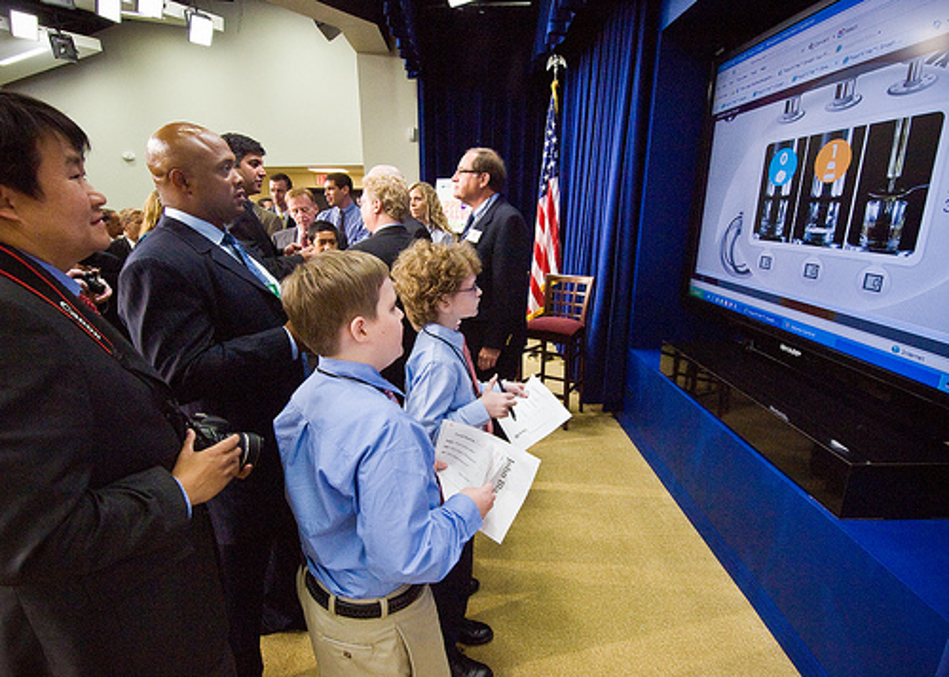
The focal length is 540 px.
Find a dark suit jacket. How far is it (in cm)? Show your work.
Pixel: (215, 353)
Edges: (166, 217), (272, 528)
Size in pixels = √((272 - 166)² + (528 - 217)²) = 329 px
True size ≈ 77.3 cm
Depth = focal length × true size / size in pixels = 540 × 77.3 / 329 = 126.9 cm
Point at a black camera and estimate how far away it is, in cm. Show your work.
Pixel: (219, 433)
Edges: (192, 423), (259, 452)
Size in pixels = √((259 - 192)² + (452 - 423)²) = 73 px
True size ≈ 13.4 cm
Depth = focal length × true size / size in pixels = 540 × 13.4 / 73 = 99.1 cm
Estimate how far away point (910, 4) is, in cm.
137.9
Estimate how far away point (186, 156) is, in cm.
127.5
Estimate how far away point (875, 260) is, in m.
1.489
